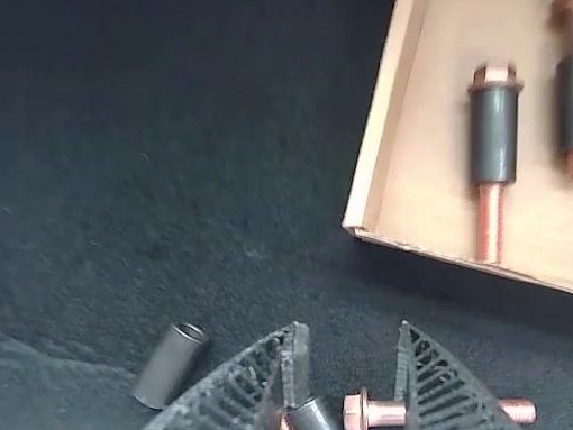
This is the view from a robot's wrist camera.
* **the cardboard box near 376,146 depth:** 17.1 centimetres
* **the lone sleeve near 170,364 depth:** 20.7 centimetres
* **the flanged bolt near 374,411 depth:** 20.3 centimetres
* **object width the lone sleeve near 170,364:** 1.7 centimetres
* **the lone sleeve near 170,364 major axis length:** 3.7 centimetres
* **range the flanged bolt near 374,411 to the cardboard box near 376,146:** 10.3 centimetres
